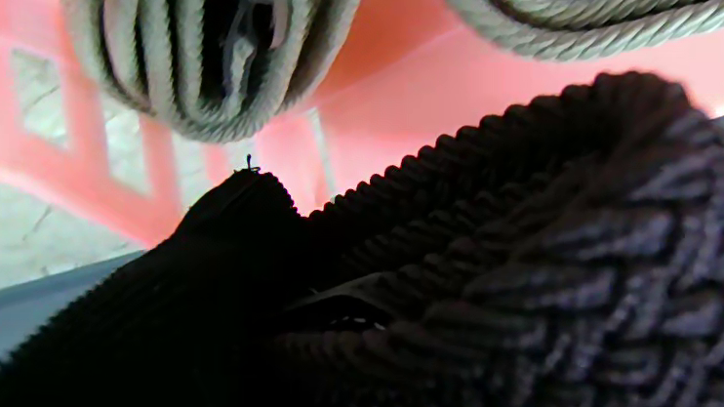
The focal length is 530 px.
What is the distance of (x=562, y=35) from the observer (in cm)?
12.3

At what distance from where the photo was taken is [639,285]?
50 mm

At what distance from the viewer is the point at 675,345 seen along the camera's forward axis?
0.050m

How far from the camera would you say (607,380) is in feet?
0.162

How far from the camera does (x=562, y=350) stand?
0.050 metres

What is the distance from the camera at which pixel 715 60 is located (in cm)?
12.2

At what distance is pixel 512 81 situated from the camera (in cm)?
15.0
